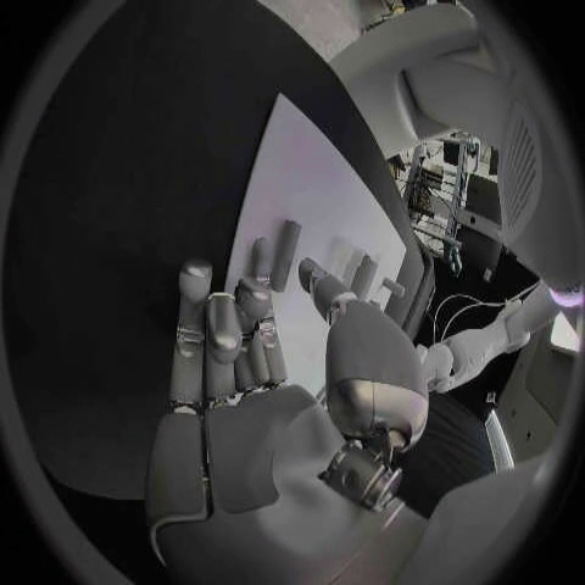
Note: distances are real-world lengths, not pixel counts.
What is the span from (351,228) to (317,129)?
10.0cm

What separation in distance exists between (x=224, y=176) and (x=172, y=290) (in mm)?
81

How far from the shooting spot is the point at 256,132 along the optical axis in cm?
10.2

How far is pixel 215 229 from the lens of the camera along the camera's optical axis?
0.114 metres

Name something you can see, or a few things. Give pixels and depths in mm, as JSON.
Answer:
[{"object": "peg", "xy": [288, 252], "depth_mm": 134}]

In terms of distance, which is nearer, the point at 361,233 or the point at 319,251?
the point at 319,251

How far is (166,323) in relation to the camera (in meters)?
0.115

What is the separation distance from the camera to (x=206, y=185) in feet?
0.326

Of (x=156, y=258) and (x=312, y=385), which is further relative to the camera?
(x=312, y=385)

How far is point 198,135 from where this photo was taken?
3.25 inches

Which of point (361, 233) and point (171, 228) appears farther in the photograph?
point (361, 233)

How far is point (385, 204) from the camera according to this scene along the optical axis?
22.0 cm

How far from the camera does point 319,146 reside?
127mm

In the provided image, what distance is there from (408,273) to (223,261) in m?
0.515

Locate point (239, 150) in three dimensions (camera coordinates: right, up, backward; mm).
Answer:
(-36, 84, -101)

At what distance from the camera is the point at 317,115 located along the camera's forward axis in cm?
11.4

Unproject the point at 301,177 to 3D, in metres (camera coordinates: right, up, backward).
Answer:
(0.012, 0.079, -0.129)

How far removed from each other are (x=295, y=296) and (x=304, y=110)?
0.473 ft
